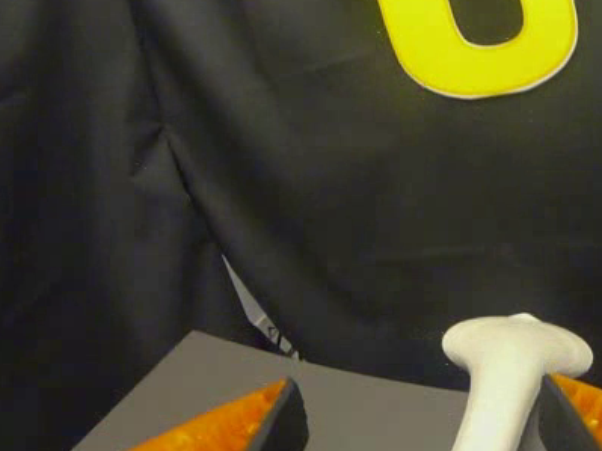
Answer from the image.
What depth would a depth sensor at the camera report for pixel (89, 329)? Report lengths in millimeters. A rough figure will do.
931 mm
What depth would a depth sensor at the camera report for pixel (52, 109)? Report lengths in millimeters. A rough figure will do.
852 mm
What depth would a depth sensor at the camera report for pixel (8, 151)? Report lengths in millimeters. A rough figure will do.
808 mm
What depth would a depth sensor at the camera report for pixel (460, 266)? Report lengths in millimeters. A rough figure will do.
831 mm
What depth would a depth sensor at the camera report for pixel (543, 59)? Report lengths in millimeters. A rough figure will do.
602 mm
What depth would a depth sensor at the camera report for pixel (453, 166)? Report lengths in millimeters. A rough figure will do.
766 mm
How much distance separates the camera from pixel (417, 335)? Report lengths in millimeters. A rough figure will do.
940 mm
